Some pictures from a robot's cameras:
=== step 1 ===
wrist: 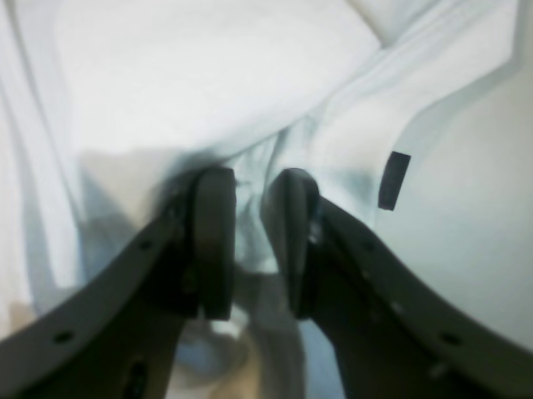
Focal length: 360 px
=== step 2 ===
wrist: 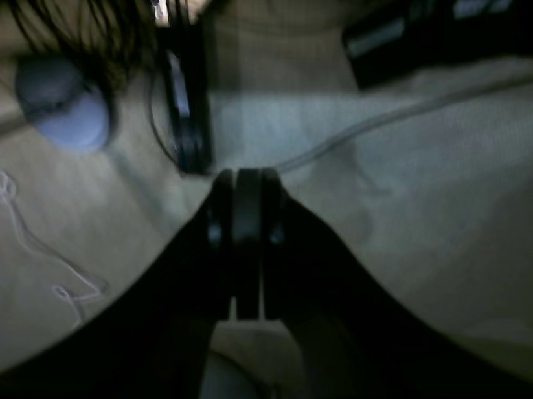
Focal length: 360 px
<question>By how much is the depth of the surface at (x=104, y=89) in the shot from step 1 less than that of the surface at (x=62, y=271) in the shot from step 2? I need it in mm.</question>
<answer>178 mm</answer>
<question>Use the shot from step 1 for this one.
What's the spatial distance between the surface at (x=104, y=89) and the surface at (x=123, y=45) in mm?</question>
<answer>15 mm</answer>
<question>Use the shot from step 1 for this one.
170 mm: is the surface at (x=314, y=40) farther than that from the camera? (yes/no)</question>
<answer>no</answer>
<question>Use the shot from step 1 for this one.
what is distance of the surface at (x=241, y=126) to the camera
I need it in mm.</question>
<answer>114 mm</answer>
